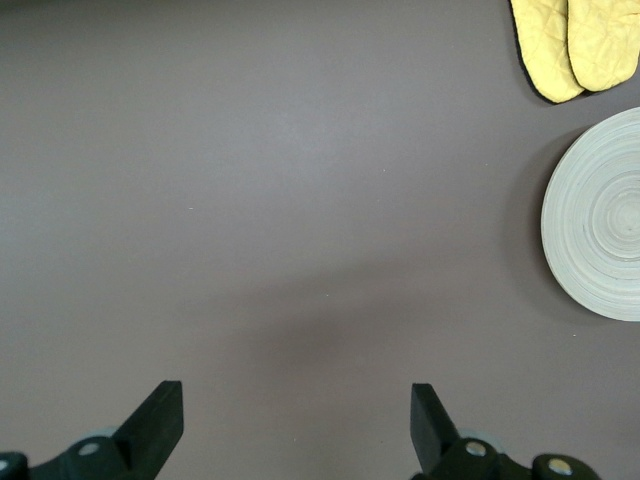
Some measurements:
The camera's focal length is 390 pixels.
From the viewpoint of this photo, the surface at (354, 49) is 53 cm away.
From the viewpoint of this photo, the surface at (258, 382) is 59 cm away.
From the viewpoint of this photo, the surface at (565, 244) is 55 cm away.
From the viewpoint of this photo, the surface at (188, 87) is 53 cm away.
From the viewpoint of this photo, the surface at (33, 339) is 57 cm away.
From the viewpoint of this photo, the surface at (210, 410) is 59 cm away.
